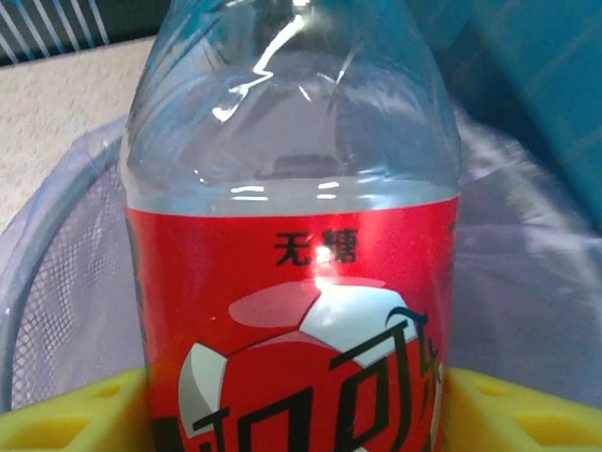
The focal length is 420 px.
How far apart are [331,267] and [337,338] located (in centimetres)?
1.1

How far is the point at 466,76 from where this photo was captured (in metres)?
0.246

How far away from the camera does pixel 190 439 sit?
0.070 meters

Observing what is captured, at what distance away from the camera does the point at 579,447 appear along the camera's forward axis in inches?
2.36

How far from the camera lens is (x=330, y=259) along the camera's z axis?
6.7 cm

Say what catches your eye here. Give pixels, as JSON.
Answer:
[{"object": "bin", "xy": [22, 306]}, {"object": "bottle", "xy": [290, 187]}]

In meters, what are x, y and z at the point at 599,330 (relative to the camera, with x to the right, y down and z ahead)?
(0.138, 0.049, 0.195)

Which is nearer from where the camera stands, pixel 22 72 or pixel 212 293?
pixel 212 293

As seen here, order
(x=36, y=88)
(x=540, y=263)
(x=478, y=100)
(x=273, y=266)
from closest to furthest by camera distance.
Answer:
(x=273, y=266) → (x=540, y=263) → (x=478, y=100) → (x=36, y=88)

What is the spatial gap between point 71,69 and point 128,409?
22.02 inches

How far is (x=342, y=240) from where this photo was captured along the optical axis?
0.068m

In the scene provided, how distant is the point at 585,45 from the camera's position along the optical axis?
0.179 metres

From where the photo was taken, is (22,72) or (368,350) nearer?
(368,350)

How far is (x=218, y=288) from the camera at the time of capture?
67mm

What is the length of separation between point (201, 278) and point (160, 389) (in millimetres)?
24

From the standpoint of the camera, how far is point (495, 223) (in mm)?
219

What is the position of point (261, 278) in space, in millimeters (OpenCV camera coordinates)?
(-6, 8, 66)

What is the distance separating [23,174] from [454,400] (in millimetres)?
517
